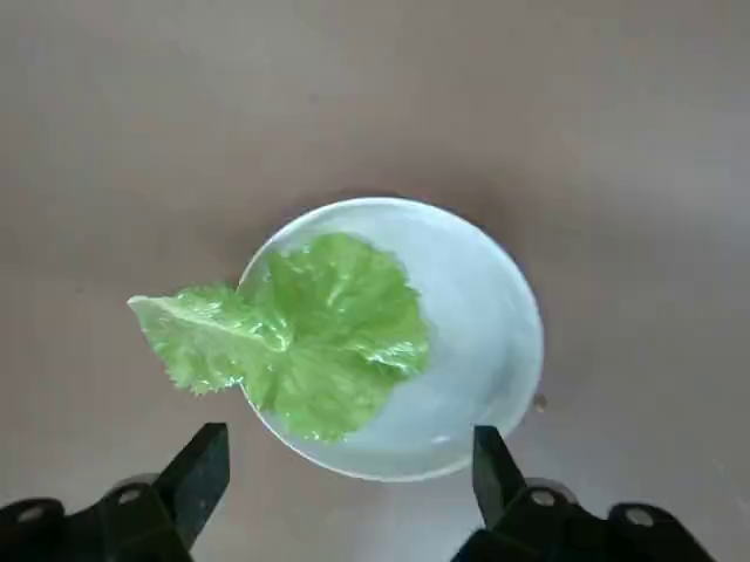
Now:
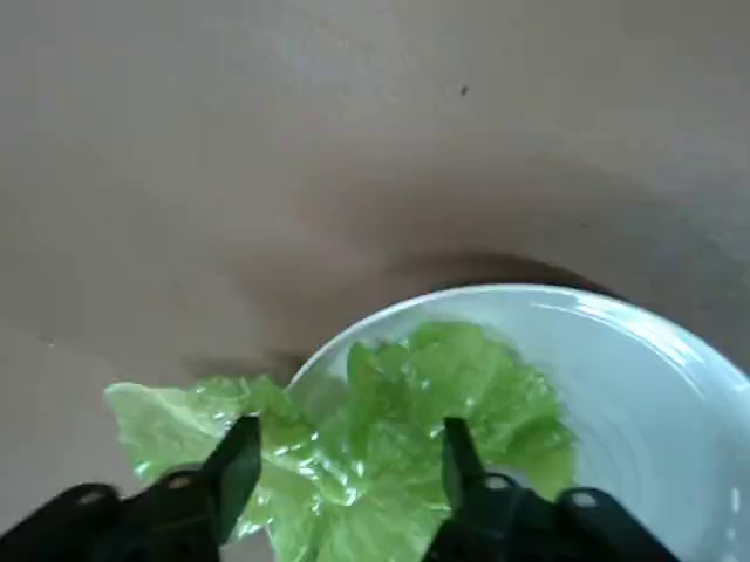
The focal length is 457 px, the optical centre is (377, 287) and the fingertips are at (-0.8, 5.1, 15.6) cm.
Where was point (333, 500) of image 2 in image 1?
[275, 348]
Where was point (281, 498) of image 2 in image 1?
[245, 359]
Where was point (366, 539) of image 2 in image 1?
[303, 380]
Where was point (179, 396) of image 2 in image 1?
[170, 301]
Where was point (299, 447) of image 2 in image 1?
[248, 319]
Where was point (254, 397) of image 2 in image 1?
[216, 295]
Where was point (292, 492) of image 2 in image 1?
[250, 354]
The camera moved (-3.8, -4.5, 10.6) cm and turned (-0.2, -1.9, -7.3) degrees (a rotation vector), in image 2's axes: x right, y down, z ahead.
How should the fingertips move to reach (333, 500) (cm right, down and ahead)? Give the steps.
In image 1: (275, 348)
Lens distortion: small
Corrected for the turn = (275, 348) rotated by (0.2, 1.9, 7.3) degrees = (284, 334)
Disparity in y = 334 - 500 = -166 px
Pixels from centre = 334 - 287 = 47 px
Depth = (focal length * move down - pixels from centre * move ahead) / disparity = (457 * (-4.5) - 47 * 10.6) / (-166) = (-2056.5 - 498.2) / (-166) = -2554.7 / (-166) = 15.4 cm
Right of the camera = (x - centre x) * depth / focal length = (333 - 377) * 15.4 / 457 = -1.5 cm
Down from the camera = (y - centre y) * depth / focal length = (500 - 287) * 15.4 / 457 = 7.2 cm
From the fingertips = (right, down, depth) - fingertips = (-1.5, 7.2, 15.4) - (-0.8, 5.1, 15.6) = (-0.7, 2.1, -0.2) cm
Would the fingertips close on that exact spot? no
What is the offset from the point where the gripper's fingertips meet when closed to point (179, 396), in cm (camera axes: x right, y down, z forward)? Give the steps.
In image 1: (170, 301)
Lens distortion: small
Corrected for the turn = (170, 301) rotated by (0.2, 1.9, 7.3) degrees = (188, 274)
Disparity in y = 274 - 396 = -122 px
Pixels from centre = 274 - 287 = -13 px
Depth = (focal length * move down - pixels from centre * move ahead) / disparity = (457 * (-4.5) - (-13) * 10.6) / (-122) = (-2056.5 - (-137.8)) / (-122) = -1918.7 / (-122) = 15.7 cm
Right of the camera = (x - centre x) * depth / focal length = (179 - 377) * 15.7 / 457 = -6.8 cm
Down from the camera = (y - centre y) * depth / focal length = (396 - 287) * 15.7 / 457 = 3.7 cm
From the fingertips = (right, down, depth) - fingertips = (-6.8, 3.7, 15.7) - (-0.8, 5.1, 15.6) = (-6.0, -1.4, 0.1) cm
Would the fingertips close on that exact spot? no
